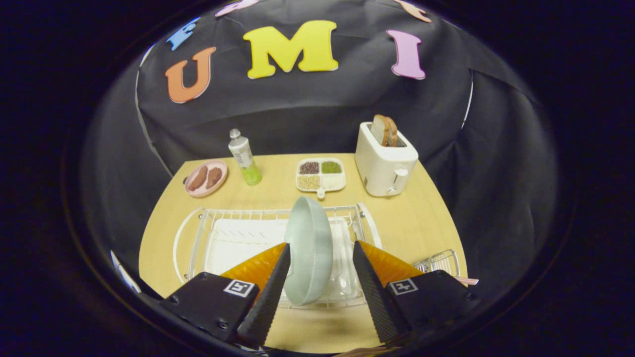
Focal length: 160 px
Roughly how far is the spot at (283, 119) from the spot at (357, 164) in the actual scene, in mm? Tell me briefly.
Around 353 mm, point to point.
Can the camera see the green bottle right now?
Yes.
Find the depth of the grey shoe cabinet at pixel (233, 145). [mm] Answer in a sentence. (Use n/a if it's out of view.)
n/a
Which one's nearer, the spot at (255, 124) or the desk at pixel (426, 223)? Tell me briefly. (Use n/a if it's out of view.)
The desk at pixel (426, 223), it seems.
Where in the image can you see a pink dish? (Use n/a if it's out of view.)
(206, 179)
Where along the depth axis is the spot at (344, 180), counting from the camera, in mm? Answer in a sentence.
I'd estimate 504 mm.
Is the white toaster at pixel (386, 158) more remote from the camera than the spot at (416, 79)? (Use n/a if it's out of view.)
No.
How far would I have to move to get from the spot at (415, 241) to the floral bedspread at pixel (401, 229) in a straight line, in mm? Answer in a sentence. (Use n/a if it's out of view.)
n/a
